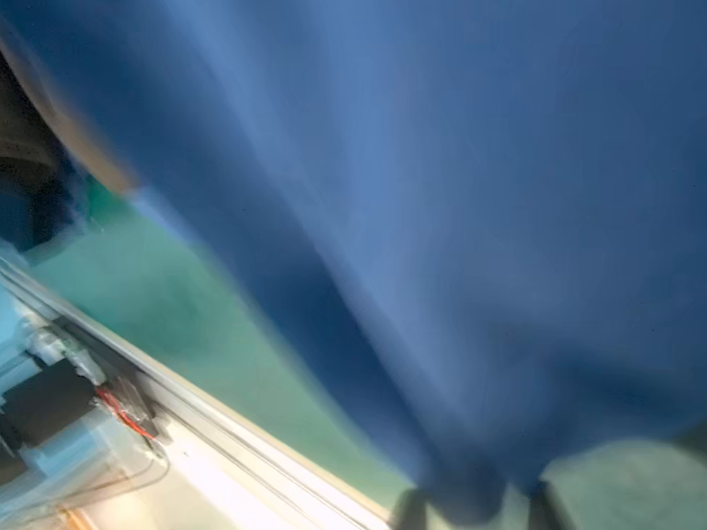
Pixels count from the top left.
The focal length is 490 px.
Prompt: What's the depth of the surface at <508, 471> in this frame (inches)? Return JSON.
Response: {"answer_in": 4}

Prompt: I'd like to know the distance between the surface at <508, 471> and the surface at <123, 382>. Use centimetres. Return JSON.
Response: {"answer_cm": 40}

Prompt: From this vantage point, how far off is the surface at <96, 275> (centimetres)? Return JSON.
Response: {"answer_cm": 37}

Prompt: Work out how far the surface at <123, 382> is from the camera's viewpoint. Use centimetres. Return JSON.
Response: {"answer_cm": 45}

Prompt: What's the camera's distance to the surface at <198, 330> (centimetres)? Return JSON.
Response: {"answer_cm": 27}

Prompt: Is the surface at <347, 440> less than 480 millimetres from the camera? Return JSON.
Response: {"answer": true}

